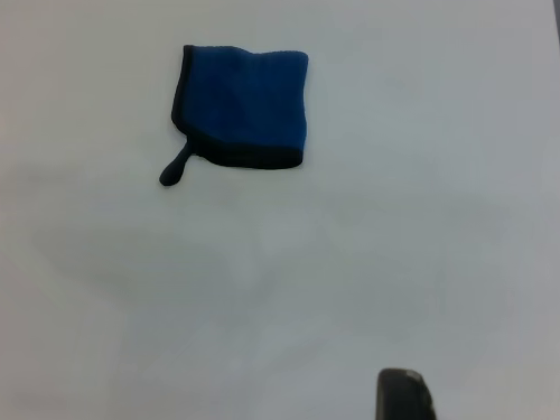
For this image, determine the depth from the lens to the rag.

It's roughly 587 millimetres from the lens.

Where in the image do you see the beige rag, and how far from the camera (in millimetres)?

The camera can't see the beige rag from here.

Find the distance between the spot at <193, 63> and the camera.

Depth: 611 millimetres.

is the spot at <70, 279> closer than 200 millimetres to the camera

No.

